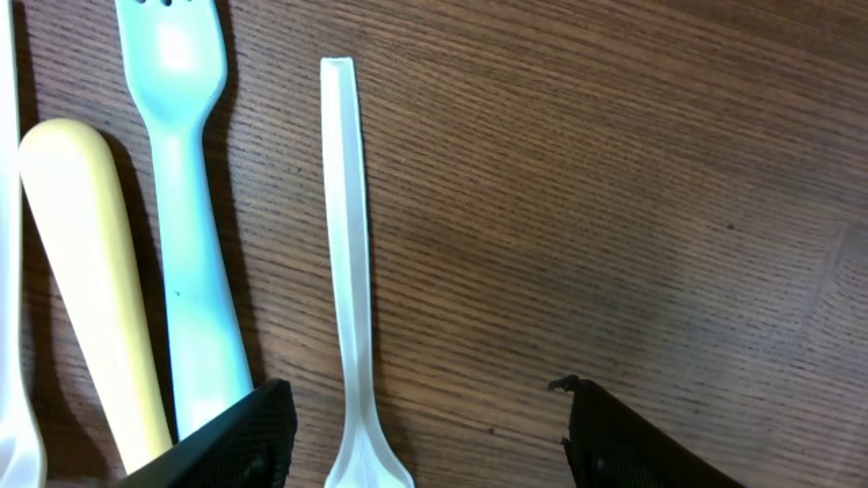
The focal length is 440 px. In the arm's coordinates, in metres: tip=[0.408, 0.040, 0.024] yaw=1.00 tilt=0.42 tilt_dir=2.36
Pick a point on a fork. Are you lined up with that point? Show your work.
Fork: pixel (172, 48)
Where the gripper would land: (420, 352)
Gap right in the image ≈ -0.066 m
Gap up in the image ≈ 0.084 m
Image right, in the arm's axes = (cos(yaw), sin(yaw)) = (cos(1.00), sin(1.00)) = (0.540, 0.841)
Image up, in the arm's axes = (-sin(yaw), cos(yaw)) = (-0.841, 0.540)
Move = gap right · image right + gap up · image up = -0.066 · (0.540, 0.841) + 0.084 · (-0.841, 0.540) = (-0.106, -0.010) m
Target = tip + move = (0.408, 0.040) + (-0.106, -0.010) = (0.302, 0.030) m
Length of the move = √((-0.106)² + (-0.010)²) = 0.106 m
Lined up (within 0.02 m)? 0.106 ≥ 0.02, so no
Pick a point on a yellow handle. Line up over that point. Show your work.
Yellow handle: pixel (64, 155)
Where the gripper would land: (420, 352)
Gap right in the image ≈ -0.092 m
Gap up in the image ≈ 0.055 m
Image right, in the arm's axes = (cos(yaw), sin(yaw)) = (cos(1.00), sin(1.00)) = (0.540, 0.841)
Image up, in the arm's axes = (-sin(yaw), cos(yaw)) = (-0.841, 0.540)
Move = gap right · image right + gap up · image up = -0.092 · (0.540, 0.841) + 0.055 · (-0.841, 0.540) = (-0.096, -0.048) m
Target = tip + move = (0.408, 0.040) + (-0.096, -0.048) = (0.312, -0.008) m
Length of the move = √((-0.096)² + (-0.048)²) = 0.107 m
Already lined up (within 0.02 m)? 0.107 ≥ 0.02, so no
